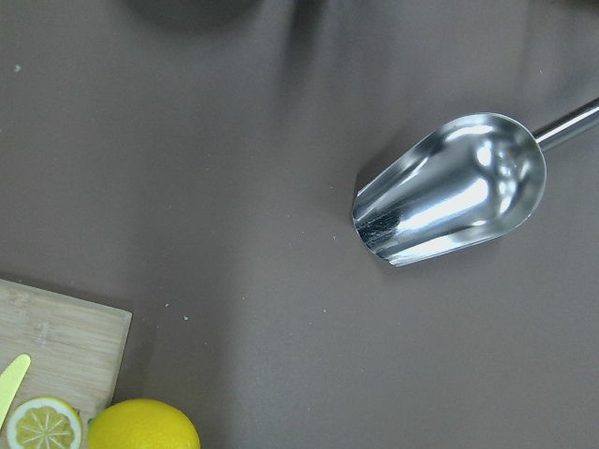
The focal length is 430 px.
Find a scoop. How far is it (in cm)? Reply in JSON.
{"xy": [449, 193], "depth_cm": 34.4}
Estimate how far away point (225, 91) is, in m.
0.358
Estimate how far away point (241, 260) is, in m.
0.367
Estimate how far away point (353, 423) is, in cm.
37.7
